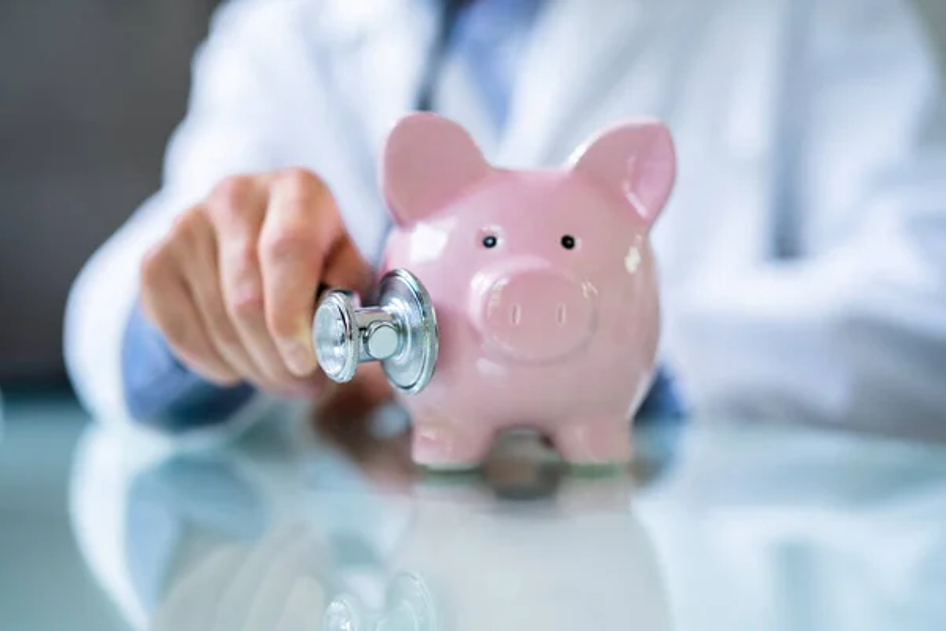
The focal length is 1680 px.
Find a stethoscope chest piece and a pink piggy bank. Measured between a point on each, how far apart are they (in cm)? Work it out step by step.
Stethoscope chest piece: pixel (380, 333), depth ≈ 55.4 cm
Pink piggy bank: pixel (528, 287), depth ≈ 56.1 cm
Gap across the image ≈ 5.1 cm
Depth gap = 56.1 - 55.4 = 0.7 cm
Distance = sqrt(gap across the image^2 + depth gap^2) = sqrt(5.1^2 + 0.7^2) = 5.1 cm
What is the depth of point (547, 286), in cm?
56.2
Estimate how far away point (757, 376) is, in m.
0.805
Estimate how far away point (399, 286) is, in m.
0.571
